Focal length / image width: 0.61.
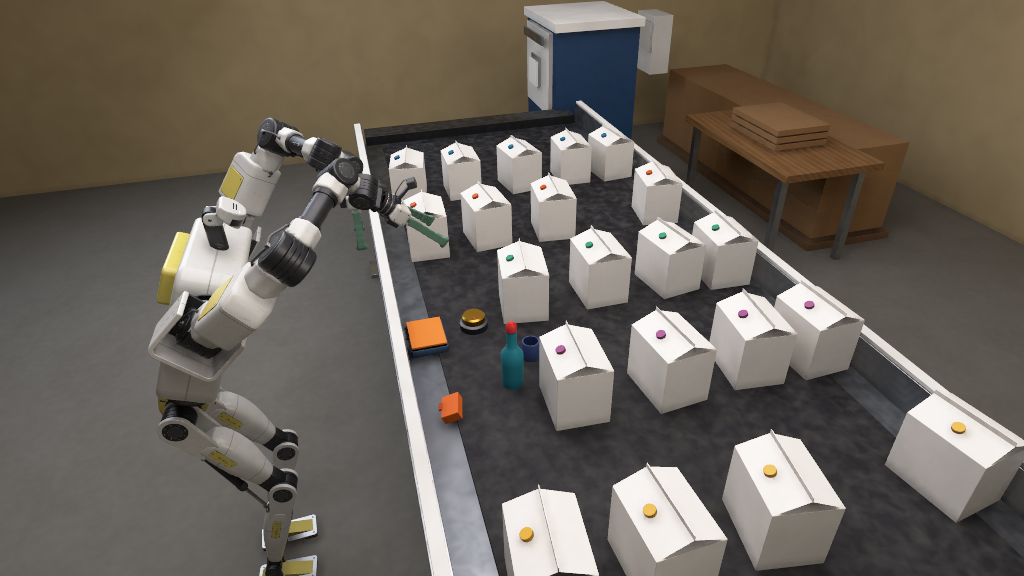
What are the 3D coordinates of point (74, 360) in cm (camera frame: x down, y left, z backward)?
(42.9, 259.0, -372.9)

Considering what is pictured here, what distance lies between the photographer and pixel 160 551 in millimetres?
2636

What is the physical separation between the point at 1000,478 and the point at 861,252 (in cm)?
329.1

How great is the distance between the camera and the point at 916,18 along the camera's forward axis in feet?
16.955

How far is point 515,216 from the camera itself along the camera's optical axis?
3261mm

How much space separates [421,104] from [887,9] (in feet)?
14.028

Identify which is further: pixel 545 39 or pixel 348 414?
pixel 545 39

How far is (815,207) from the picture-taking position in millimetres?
4497

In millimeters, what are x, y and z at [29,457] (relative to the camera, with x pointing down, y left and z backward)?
(833, 2370, -3093)

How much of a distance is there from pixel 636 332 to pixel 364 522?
1516 mm

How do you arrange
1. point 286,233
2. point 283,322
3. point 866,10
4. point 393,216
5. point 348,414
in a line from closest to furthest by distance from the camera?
point 286,233 → point 393,216 → point 348,414 → point 283,322 → point 866,10

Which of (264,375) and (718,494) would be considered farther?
(264,375)

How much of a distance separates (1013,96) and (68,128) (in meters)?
7.636

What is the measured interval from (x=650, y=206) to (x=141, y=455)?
2779mm

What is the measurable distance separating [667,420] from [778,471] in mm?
501

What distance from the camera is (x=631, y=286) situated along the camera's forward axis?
8.778 feet

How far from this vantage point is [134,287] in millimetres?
4403

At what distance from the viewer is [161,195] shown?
5727 millimetres

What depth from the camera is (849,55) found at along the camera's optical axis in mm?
5909

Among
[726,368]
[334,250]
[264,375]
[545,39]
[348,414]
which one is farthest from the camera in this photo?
[334,250]

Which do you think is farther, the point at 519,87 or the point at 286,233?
the point at 519,87

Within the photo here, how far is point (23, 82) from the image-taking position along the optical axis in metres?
5.355

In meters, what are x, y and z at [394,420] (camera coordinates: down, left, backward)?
(0.684, 0.606, -3.250)
